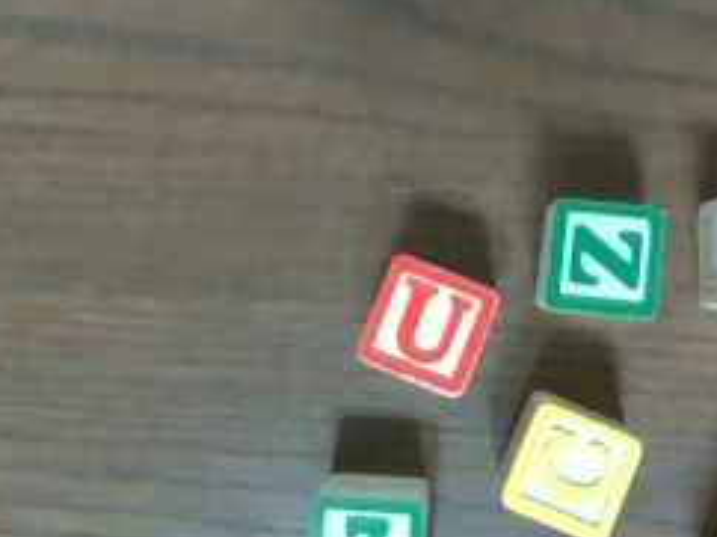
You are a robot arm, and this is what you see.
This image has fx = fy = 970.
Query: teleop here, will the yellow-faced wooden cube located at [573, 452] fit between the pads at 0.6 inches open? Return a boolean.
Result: False
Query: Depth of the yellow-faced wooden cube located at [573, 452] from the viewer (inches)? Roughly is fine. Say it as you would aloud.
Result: Ten inches
